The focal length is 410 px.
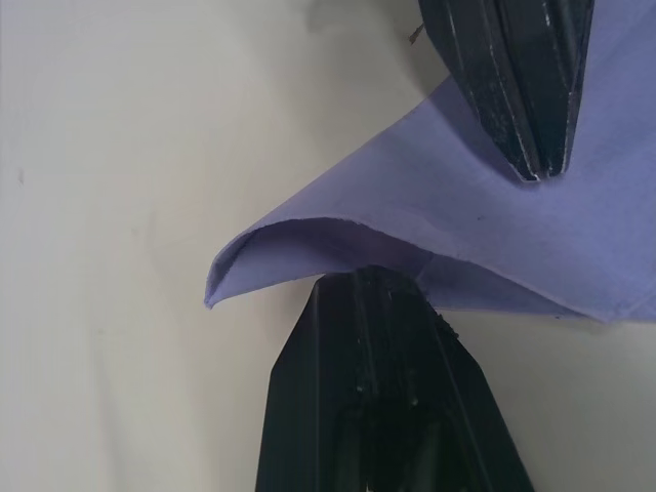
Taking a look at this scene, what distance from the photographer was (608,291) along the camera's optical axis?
0.249 ft

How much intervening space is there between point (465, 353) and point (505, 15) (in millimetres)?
61

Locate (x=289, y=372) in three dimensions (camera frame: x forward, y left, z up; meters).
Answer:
(0.065, 0.006, -0.021)

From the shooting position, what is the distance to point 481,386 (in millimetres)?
64

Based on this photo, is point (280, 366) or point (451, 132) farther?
point (451, 132)

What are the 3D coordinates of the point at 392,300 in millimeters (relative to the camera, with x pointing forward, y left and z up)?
(72, -11, -10)

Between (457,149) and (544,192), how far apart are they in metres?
0.022

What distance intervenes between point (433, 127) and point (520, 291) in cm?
4.5

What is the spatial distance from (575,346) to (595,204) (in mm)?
30

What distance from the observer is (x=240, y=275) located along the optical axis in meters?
0.087

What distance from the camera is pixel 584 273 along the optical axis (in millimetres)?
78

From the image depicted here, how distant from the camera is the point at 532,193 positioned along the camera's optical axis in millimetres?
88

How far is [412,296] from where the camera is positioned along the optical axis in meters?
0.073

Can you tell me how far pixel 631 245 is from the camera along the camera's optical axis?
0.078 m

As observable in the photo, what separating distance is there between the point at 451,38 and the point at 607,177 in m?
0.043

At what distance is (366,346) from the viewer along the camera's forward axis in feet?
0.209

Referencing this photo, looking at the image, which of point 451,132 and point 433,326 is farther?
point 451,132

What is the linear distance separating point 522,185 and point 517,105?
0.018 m

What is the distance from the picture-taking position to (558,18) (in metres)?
0.072

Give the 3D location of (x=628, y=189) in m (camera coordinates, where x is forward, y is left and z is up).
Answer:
(0.082, -0.061, 0.011)
